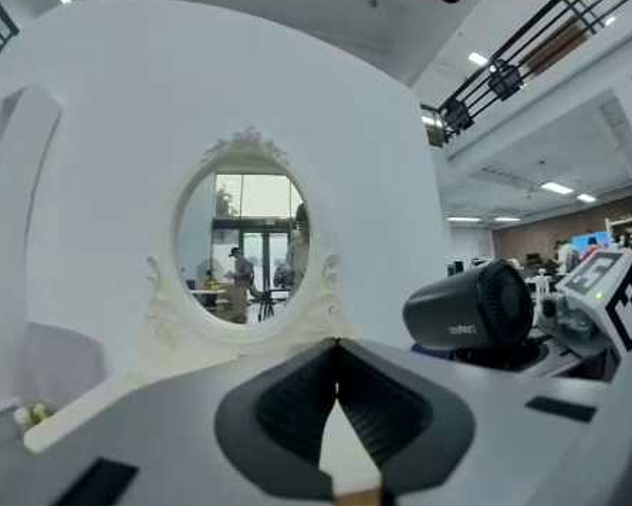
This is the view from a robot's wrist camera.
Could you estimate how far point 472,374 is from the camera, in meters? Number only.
0.063
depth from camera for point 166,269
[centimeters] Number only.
61.1
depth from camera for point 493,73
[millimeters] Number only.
1655
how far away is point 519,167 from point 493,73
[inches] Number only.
60.6
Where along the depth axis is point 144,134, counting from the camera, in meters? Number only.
0.615
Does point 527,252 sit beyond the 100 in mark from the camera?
yes
